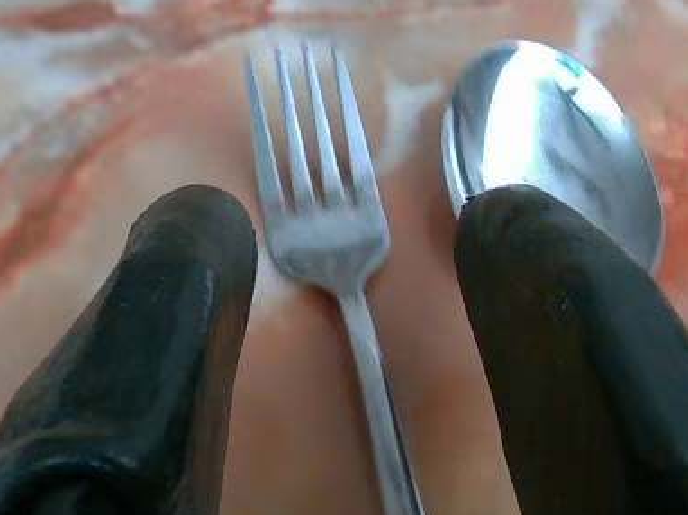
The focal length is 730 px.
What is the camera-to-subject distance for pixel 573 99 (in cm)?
13.8

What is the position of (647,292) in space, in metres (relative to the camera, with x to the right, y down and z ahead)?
(0.029, 0.003, 0.069)

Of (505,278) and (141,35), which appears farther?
(141,35)

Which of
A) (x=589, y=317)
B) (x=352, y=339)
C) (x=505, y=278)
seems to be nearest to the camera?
(x=589, y=317)

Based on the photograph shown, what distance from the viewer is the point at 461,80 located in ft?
0.467

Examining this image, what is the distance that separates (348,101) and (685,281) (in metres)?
0.078

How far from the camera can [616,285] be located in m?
0.070

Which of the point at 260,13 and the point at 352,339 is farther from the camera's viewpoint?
the point at 260,13

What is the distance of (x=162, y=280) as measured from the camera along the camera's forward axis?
7.2 cm

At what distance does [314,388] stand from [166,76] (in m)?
0.089

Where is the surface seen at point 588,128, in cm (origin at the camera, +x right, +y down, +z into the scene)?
(4.6, -2.4, 13.8)

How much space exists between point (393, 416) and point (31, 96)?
0.112 metres

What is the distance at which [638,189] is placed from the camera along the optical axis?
137 millimetres

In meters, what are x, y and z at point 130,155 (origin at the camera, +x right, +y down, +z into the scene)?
(-0.045, -0.021, 0.152)

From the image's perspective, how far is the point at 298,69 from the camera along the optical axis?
0.170 meters

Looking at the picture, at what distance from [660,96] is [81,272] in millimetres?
132

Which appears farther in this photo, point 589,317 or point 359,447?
point 359,447

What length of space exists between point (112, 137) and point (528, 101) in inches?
3.38

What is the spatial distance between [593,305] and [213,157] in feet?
0.331

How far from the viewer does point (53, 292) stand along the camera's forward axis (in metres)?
0.129

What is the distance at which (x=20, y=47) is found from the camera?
175 millimetres

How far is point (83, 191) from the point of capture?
145 mm

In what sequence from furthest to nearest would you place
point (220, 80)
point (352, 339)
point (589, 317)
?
1. point (220, 80)
2. point (352, 339)
3. point (589, 317)
